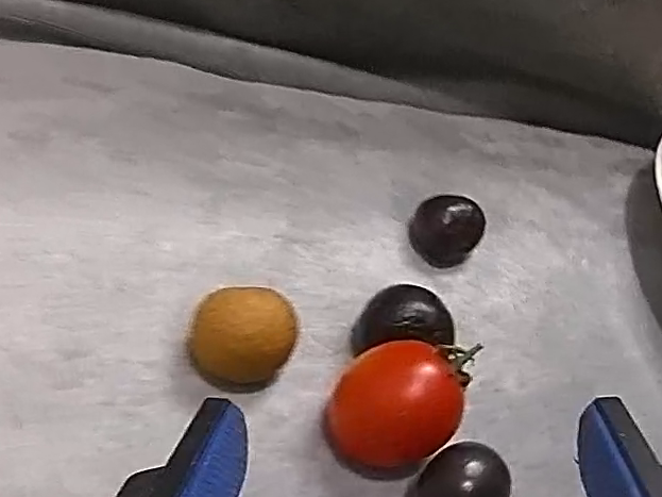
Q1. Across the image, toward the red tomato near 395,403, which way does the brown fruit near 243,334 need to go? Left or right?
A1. right

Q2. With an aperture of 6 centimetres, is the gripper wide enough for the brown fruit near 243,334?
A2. yes

